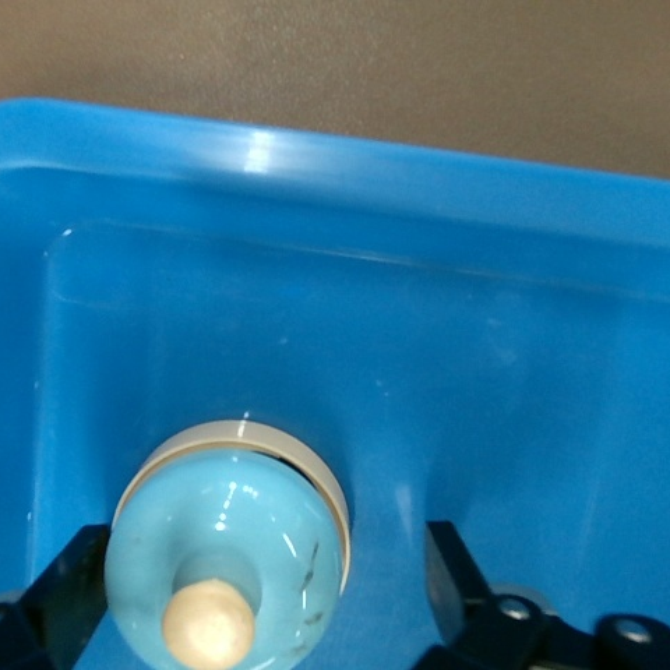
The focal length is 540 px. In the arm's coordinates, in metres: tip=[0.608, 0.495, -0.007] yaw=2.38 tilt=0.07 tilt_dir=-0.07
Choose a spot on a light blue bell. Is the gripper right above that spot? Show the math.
Light blue bell: pixel (226, 556)
Where the gripper would land: (267, 533)
Offset right in the image: about -0.004 m
Offset up in the image: about 0.018 m, ignoring height (the point only appears below the landing spot because of the viewpoint)
Image right, in the arm's axes = (cos(yaw), sin(yaw)) = (cos(2.38), sin(2.38)) = (-0.724, 0.690)
Image up, in the arm's axes = (-sin(yaw), cos(yaw)) = (-0.690, -0.724)
Move = offset right * image right + offset up * image up = -0.004 * (-0.724, 0.690) + 0.018 * (-0.690, -0.724) = (-0.010, -0.016) m
Target = tip + move = (0.608, 0.495) + (-0.010, -0.016) = (0.598, 0.479) m
Length of the move = sqrt((-0.010)^2 + (-0.016)^2) = 0.019 m
Lined up (within 0.02 m)? 0.019 < 0.02, so yes
